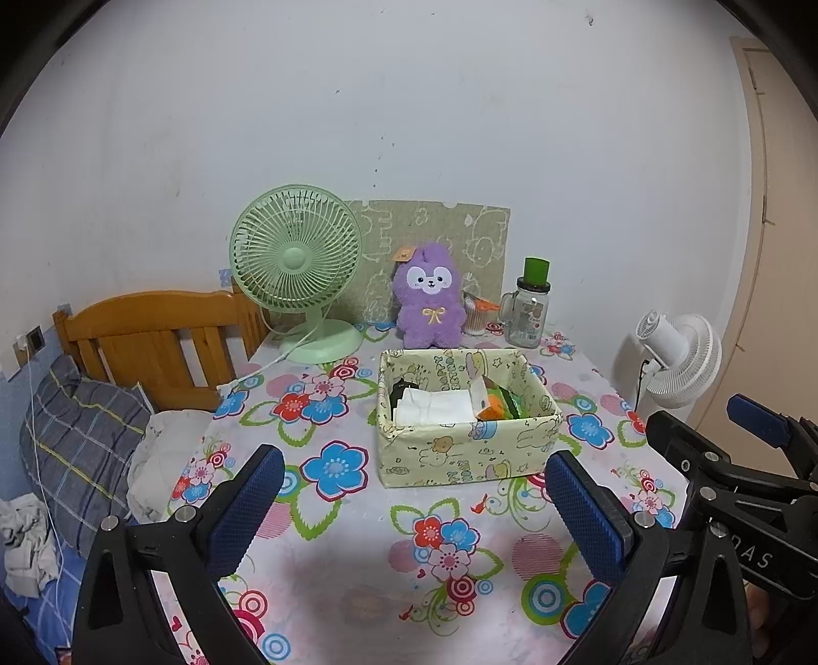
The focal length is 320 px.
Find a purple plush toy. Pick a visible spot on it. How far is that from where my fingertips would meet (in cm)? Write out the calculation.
Where the fingertips would meet: at (412, 439), depth: about 13.1 cm
Purple plush toy: at (427, 282), depth: about 60.7 cm
Ahead = object depth - fingertip depth = 60.7 - 13.1 = 47.6 cm
Right of the fingertips: about 3.0 cm
Down from the fingertips: about -18.3 cm
Total distance = sqrt(ahead^2 + right^2 + down^2) = sqrt(47.6^2 + 3.0^2 + (-18.3)^2) = 51.1 cm
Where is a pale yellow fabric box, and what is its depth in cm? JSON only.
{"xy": [501, 448], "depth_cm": 31.0}
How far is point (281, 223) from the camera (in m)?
0.41
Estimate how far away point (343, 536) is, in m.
0.28
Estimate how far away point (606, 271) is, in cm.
71.2
